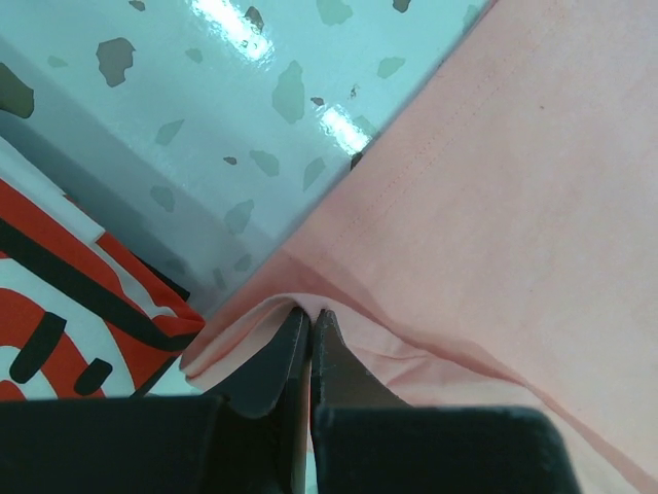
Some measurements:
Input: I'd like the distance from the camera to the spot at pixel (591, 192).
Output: 193 millimetres
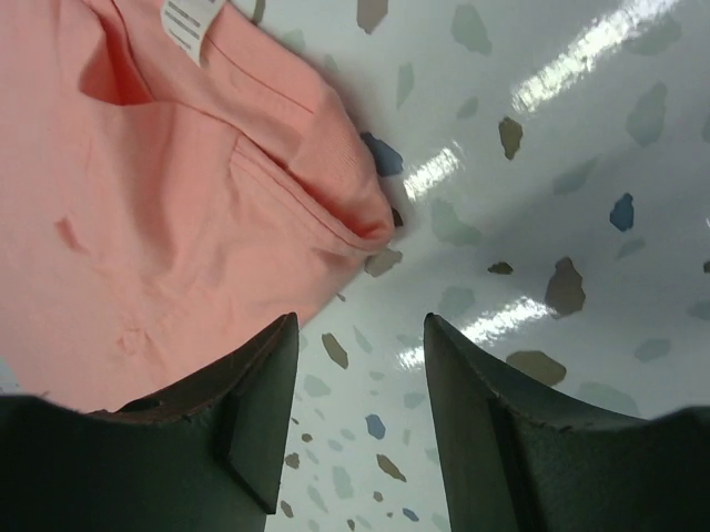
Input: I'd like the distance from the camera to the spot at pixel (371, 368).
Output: 212 millimetres
